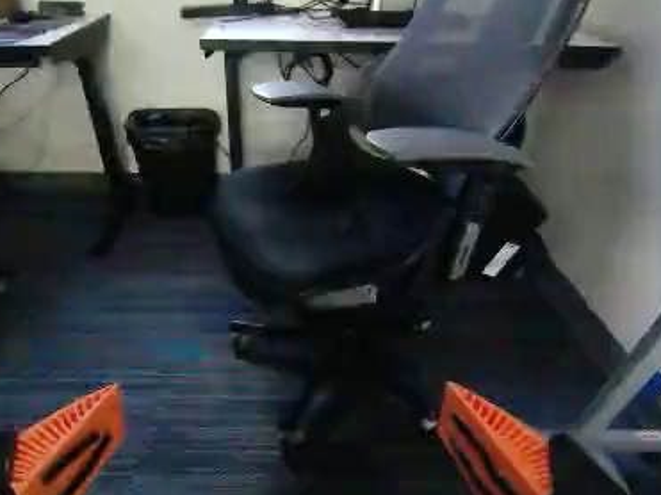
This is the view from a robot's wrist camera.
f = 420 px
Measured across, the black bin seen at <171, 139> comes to 32 centimetres.
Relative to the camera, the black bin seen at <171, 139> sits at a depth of 172 centimetres.
